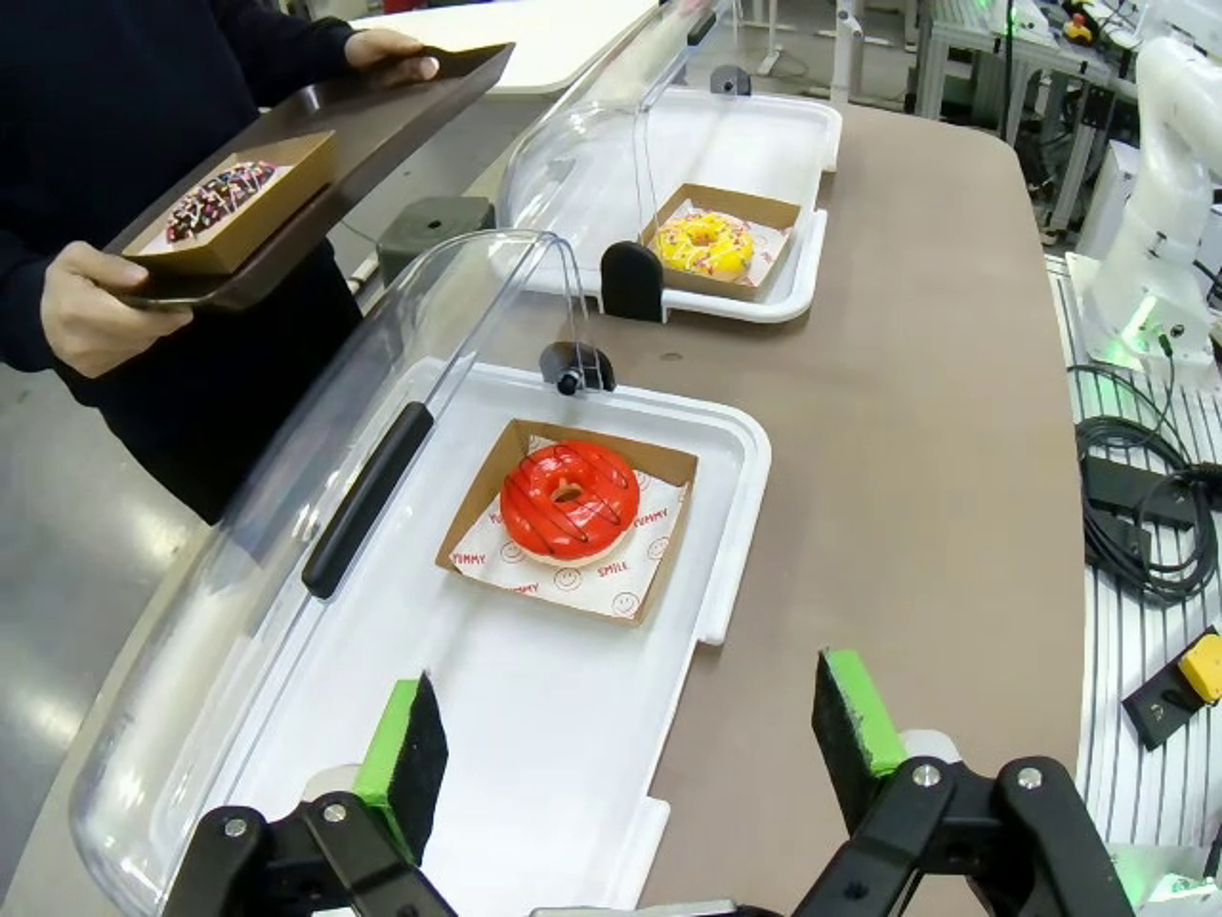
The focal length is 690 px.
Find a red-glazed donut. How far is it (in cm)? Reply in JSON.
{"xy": [569, 501], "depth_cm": 45.2}
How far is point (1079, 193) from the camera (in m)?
1.832
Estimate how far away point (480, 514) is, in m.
0.471
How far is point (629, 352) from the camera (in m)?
0.583
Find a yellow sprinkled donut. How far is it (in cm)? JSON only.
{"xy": [701, 243], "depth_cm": 62.3}
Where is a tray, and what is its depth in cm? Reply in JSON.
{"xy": [329, 106], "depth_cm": 52.6}
